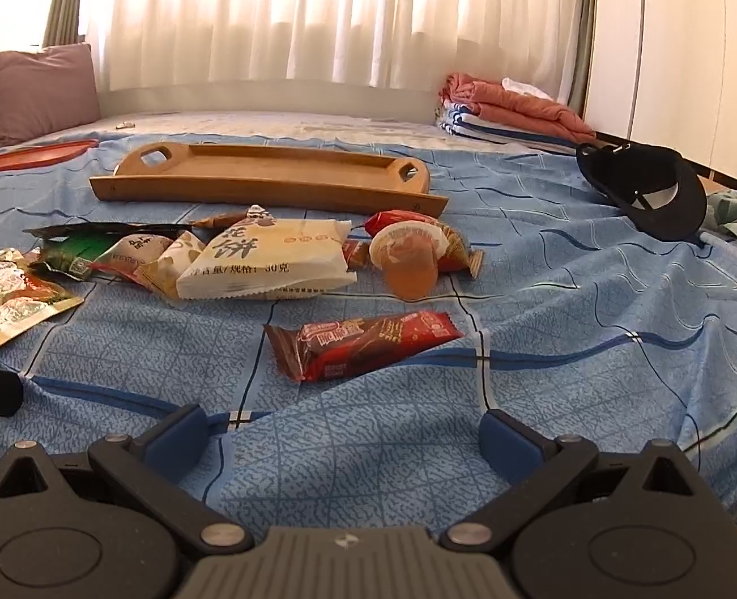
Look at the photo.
how far away is the spot at (x=127, y=301) from the camera in this shot
Give it in inches. Round it.

About 8 inches

Is the distance from the camera to the spot at (x=265, y=124) smaller than the distance from the camera to the spot at (x=9, y=179)? True or false?

False

The spot at (x=320, y=24) or the spot at (x=321, y=177): which one is farther away from the camera?

The spot at (x=320, y=24)

What's the depth to the spot at (x=175, y=338)? Give it in inches. Round it.

About 7 inches

